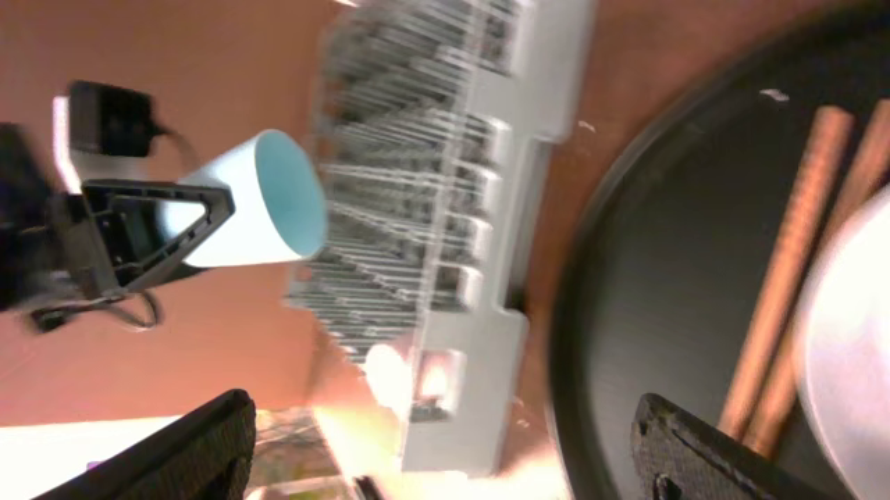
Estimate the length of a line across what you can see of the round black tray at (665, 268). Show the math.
Real size ≈ 30.2 cm
Opposite edges: (568, 474), (803, 28)
Size in pixels = √((803 − 568)² + (474 − 28)²) = 504 px
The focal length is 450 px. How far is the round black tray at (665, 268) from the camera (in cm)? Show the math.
Depth = focal length × real size / size in pixels = 450 × 30.2 / 504 = 27.0 cm
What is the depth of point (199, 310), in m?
0.823
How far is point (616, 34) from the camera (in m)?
0.348
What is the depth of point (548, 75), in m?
0.367
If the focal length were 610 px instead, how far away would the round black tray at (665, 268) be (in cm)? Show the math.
Depth = focal length × real size / size in pixels = 610 × 30.2 / 504 = 36.6 cm
